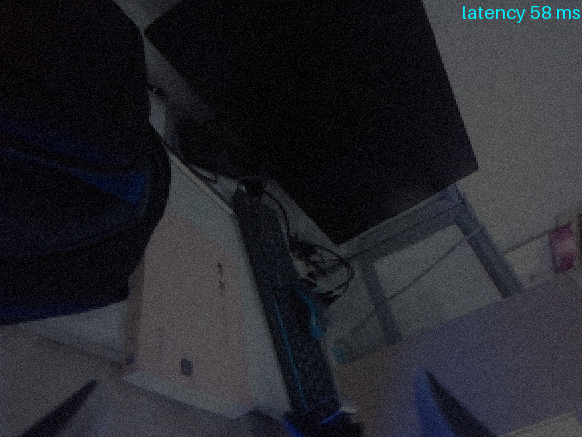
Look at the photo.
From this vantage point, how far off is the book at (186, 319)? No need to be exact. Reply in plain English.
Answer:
The book at (186, 319) sits 42 cm from the camera.
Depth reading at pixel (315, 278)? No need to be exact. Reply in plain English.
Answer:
The distance between the camera and pixel (315, 278) comes out to 95 cm.
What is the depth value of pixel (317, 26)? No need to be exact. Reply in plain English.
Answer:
Measured from the camera, pixel (317, 26) is 54 cm away.
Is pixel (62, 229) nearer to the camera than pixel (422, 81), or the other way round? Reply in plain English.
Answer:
In the comparison between pixel (422, 81) and pixel (62, 229), the closer to the camera is pixel (62, 229).
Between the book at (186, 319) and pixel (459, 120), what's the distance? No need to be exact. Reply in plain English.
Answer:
Going straight from the book at (186, 319) to pixel (459, 120) covers 53 cm.
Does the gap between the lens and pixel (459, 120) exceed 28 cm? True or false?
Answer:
true
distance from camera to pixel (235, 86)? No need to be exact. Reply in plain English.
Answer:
Measured from the camera, pixel (235, 86) is 59 cm away.
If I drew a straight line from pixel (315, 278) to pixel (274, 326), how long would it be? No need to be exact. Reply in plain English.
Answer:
As the crow flies, pixel (315, 278) to pixel (274, 326) is 35 cm.
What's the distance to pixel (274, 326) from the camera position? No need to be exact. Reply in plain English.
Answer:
Measured from the camera, pixel (274, 326) is 61 cm away.
